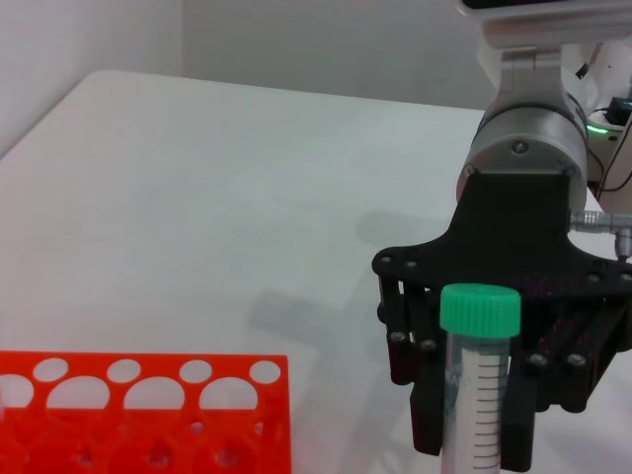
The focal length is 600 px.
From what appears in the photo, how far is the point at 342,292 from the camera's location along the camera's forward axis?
456 millimetres

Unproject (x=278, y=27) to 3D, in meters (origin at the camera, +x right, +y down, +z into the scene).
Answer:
(-0.044, -0.311, 0.884)

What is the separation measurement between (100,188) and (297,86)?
18.85 inches

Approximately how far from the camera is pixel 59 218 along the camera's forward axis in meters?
0.49

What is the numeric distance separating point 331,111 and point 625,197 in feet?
5.57

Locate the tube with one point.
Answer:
[483,396]

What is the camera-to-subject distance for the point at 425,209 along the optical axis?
1.834 ft

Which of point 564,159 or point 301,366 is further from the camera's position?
point 301,366

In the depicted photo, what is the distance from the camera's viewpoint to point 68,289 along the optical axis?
42.8 cm

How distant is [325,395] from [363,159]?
1.012ft

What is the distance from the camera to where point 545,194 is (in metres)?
0.26

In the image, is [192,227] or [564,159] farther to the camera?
[192,227]

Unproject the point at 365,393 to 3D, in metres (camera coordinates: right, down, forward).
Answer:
(0.036, 0.098, 0.383)

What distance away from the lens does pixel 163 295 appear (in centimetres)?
43.3

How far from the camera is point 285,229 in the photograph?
0.51 m

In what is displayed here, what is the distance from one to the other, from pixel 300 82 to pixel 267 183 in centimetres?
41.3

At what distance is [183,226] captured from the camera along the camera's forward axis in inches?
19.66

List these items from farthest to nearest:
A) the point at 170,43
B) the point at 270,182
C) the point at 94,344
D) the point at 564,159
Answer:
the point at 170,43
the point at 270,182
the point at 94,344
the point at 564,159
